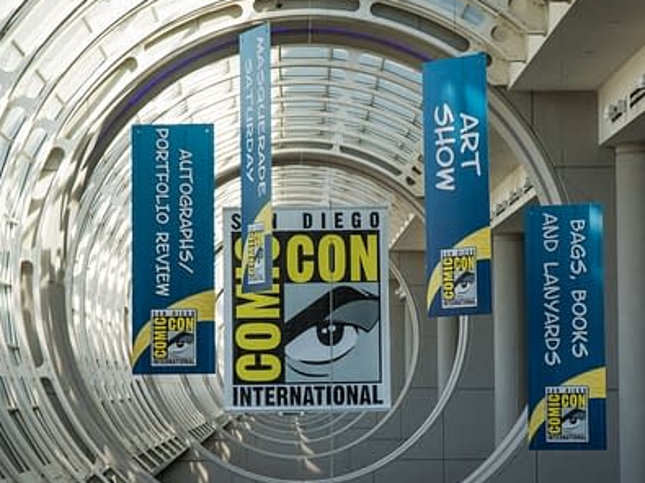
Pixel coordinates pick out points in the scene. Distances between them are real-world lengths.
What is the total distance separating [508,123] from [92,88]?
20.5ft

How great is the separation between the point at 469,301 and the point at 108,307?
25.2 meters

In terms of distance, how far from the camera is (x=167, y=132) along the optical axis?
1740 centimetres

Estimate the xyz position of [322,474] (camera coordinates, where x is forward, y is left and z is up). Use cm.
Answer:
(4461, 0, -698)

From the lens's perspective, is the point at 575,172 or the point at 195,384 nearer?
the point at 575,172

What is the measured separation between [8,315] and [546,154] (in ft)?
30.9

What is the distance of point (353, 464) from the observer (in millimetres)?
43809

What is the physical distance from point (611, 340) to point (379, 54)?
5637mm

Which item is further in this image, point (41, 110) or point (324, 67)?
point (324, 67)

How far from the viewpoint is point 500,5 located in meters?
19.8

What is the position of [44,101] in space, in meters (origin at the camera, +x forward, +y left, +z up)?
(21.68, 4.02, 2.02)

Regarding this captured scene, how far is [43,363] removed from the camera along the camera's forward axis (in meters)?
22.7

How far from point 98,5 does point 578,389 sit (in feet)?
29.0

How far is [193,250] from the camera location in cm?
1780

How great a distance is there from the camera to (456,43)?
872 inches

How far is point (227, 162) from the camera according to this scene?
35.2 meters

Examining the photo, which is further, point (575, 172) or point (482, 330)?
point (482, 330)

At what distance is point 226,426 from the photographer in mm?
52493

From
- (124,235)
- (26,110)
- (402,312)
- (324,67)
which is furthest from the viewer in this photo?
(402,312)

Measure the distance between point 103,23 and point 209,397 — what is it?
125ft

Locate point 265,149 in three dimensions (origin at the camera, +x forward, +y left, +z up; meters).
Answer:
(15.24, 0.58, 0.94)

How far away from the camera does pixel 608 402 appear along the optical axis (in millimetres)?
21074

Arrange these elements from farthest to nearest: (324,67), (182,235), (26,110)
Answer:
1. (324,67)
2. (26,110)
3. (182,235)
